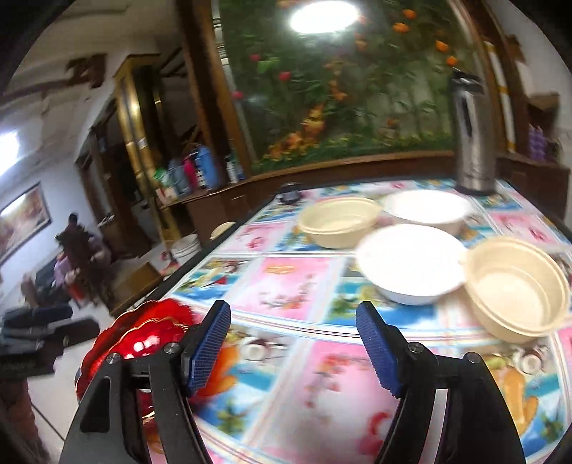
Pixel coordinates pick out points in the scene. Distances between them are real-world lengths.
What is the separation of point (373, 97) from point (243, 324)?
4.448 ft

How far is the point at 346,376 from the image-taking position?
0.162m

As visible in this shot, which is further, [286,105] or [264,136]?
[264,136]

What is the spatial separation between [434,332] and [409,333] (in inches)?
1.04

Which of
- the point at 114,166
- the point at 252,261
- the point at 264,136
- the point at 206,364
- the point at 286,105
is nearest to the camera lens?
the point at 206,364

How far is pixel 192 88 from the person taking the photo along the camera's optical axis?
1259 mm

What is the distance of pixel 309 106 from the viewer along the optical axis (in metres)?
1.176

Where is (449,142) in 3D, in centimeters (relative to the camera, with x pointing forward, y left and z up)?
(96.4, -94.8, 62.2)

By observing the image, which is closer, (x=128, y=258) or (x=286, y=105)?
(x=286, y=105)

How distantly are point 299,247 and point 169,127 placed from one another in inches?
91.24

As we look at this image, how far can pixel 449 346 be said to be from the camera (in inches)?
5.76

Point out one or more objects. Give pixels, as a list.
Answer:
- steel thermos [474, 136]

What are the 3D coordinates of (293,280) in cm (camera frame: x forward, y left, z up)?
(30.9, -0.2, -5.0)

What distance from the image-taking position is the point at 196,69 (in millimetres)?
1203

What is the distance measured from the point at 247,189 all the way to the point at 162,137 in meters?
1.263

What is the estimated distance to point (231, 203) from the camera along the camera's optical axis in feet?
5.111

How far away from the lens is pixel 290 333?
0.225 m

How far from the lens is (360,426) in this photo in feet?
0.379
